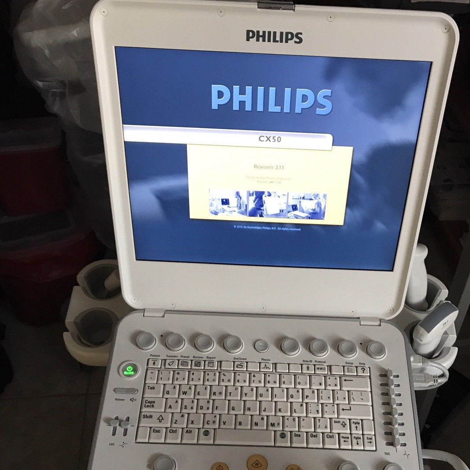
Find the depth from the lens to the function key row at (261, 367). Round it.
around 98 cm
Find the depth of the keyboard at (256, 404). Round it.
around 95 cm
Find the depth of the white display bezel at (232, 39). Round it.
around 85 cm
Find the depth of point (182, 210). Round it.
around 96 cm
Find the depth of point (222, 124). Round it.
around 90 cm
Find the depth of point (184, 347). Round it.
around 99 cm
